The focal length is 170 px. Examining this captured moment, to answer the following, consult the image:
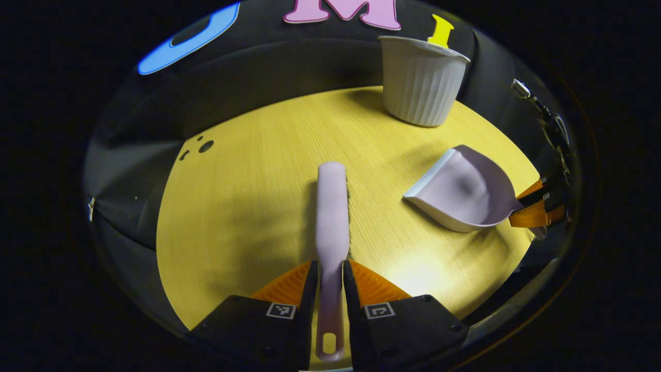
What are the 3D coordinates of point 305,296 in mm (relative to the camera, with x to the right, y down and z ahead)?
(-16, 79, 85)

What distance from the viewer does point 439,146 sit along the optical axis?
10.60 inches

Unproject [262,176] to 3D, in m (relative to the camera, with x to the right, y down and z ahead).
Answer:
(-0.111, -0.025, 0.253)

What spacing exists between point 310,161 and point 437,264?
0.839ft

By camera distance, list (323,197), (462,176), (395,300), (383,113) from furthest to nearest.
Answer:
(383,113) → (462,176) → (323,197) → (395,300)

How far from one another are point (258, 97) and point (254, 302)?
0.47 metres

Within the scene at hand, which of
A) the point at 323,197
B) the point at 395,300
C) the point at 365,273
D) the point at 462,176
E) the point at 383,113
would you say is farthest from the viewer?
the point at 383,113

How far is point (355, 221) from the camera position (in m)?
0.20

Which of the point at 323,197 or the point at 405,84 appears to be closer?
the point at 323,197

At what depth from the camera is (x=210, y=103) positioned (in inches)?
11.05

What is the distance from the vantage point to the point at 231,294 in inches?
5.91

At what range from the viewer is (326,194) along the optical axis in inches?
6.65

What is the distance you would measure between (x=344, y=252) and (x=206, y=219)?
22.9 cm

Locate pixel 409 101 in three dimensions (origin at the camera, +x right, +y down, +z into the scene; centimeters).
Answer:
(16.1, -20.3, 26.0)

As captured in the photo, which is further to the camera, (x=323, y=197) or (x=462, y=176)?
(x=462, y=176)

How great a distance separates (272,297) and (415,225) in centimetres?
18.9

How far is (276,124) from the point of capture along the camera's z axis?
333 mm

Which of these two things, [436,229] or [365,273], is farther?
[436,229]

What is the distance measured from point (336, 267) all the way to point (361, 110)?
36.9 centimetres

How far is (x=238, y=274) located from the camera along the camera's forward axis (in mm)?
168

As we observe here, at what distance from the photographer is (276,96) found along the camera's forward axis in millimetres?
360

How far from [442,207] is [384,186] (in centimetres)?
9.7

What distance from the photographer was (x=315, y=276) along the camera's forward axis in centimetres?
11.8
